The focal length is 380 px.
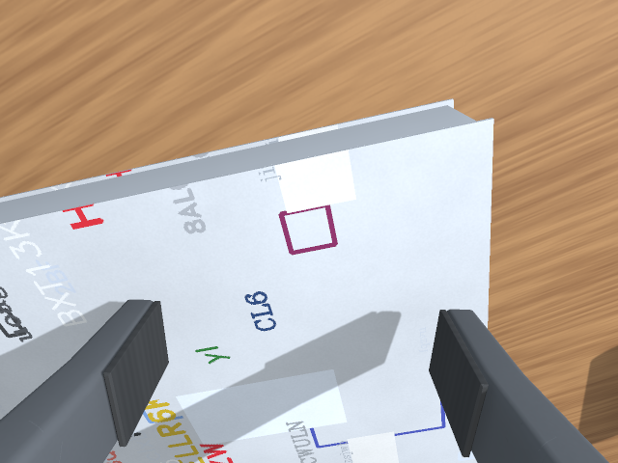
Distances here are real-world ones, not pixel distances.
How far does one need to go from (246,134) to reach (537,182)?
10.6 cm

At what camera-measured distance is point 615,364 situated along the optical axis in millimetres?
188

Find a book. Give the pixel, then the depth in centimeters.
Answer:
(266, 286), 12.1 centimeters

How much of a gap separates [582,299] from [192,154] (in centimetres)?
17.3

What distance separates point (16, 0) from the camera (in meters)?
0.106

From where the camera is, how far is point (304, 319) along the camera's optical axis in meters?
0.128

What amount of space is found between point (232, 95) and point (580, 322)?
0.179m

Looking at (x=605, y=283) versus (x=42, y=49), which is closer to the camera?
(x=42, y=49)

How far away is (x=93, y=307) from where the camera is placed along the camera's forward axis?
0.403 feet

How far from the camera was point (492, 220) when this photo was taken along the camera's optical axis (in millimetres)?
146

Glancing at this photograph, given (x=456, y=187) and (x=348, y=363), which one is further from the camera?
(x=348, y=363)

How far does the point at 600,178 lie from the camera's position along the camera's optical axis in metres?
0.139

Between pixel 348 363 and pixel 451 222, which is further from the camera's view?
pixel 348 363

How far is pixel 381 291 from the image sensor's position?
0.124 meters

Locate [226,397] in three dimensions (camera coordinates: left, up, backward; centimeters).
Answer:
(3.2, -6.4, -14.6)

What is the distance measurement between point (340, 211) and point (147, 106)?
0.071 metres

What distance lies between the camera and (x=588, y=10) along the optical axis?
0.369 feet

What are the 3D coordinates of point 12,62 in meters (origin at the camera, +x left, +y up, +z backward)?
(0.089, 0.051, -0.114)
